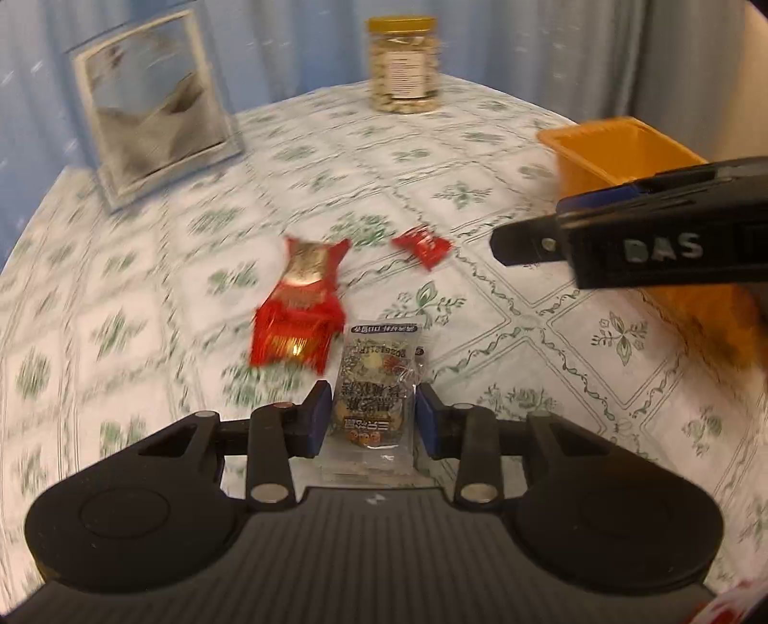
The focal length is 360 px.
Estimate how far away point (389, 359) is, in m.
0.153
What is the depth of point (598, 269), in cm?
8.8
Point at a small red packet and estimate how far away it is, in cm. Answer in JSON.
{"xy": [420, 241], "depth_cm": 23.8}
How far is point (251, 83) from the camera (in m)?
0.510
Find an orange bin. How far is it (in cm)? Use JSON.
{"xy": [606, 152], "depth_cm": 28.0}
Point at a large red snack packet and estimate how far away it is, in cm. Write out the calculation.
Location: (297, 323)
Opposite edges: (266, 299), (342, 307)
Size in pixels = √((342 − 266)² + (307 − 299)²) = 76 px
Physical size ≈ 4.4 cm
Depth = focal length × physical size ÷ size in pixels = 360 × 4.4 ÷ 76 = 20.8 cm
